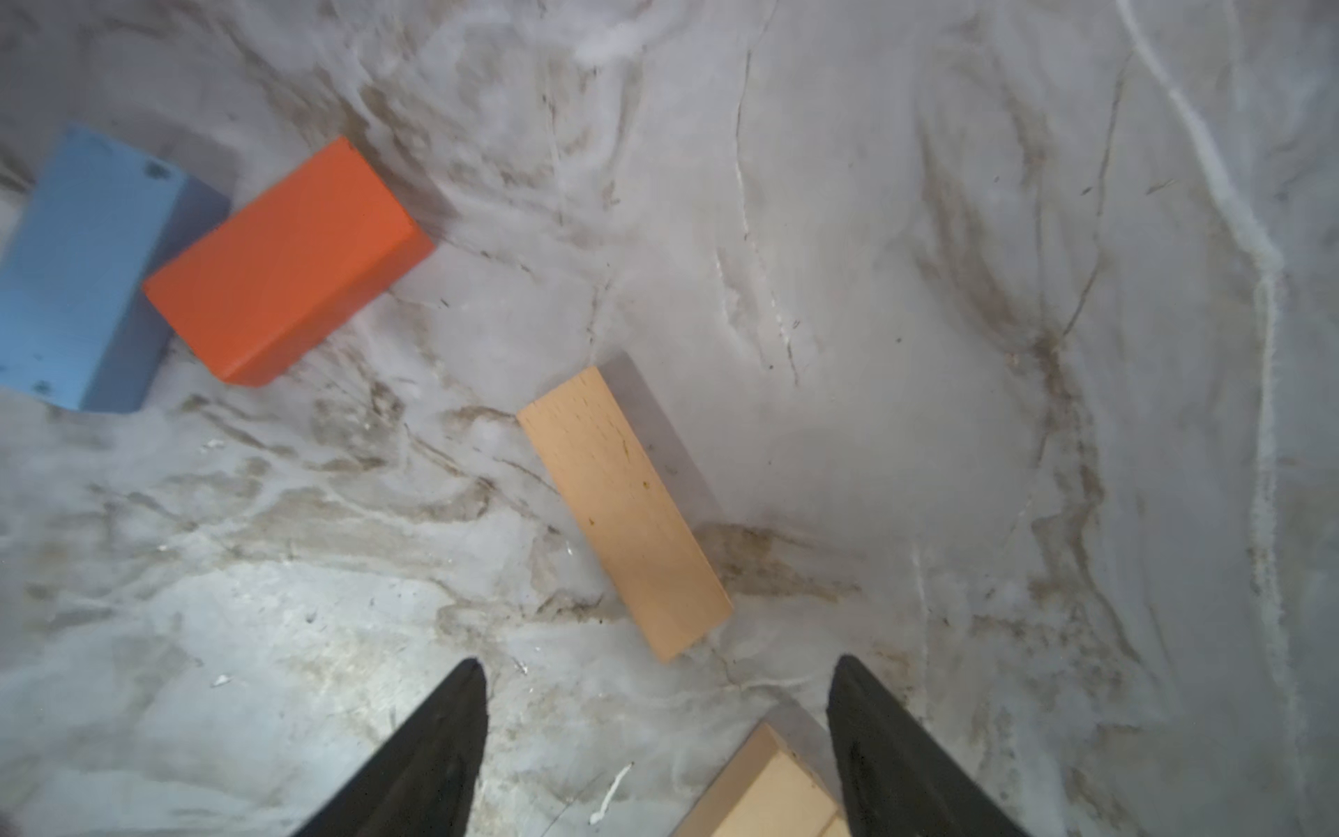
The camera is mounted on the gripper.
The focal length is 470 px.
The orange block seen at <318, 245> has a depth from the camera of 5 in.
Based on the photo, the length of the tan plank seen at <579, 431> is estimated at 3 in.
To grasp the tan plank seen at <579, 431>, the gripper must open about 1 in.
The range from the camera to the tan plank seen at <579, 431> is 5 in.
